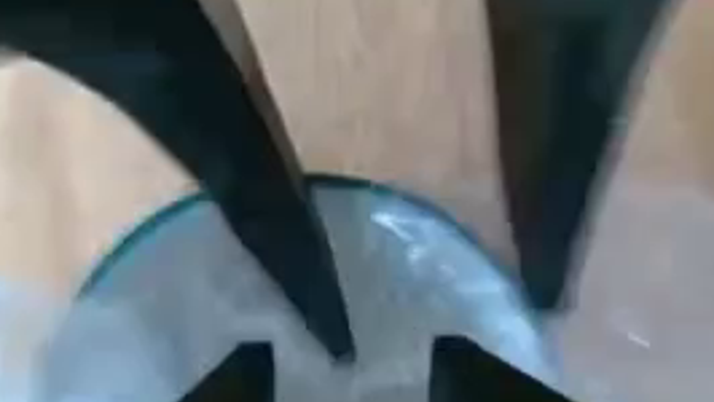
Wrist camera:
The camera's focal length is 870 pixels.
Compute the norm of the vector from the surface at (382, 1) to the surface at (334, 41). Use cm.
1.9 centimetres
Give me the depth of the surface at (334, 41). Use cm.
26.1 centimetres
Is the surface at (221, 87) or is the surface at (33, 154) the farther one from the camera?
the surface at (33, 154)
Order the surface at (516, 148) and the surface at (116, 164) by distance to the camera: which is closest?
the surface at (516, 148)
How far into the scene is the surface at (465, 188), counting from the camera, in cm?
25.3 centimetres
From the camera, how far is the surface at (382, 1), in cm?
26.5 centimetres
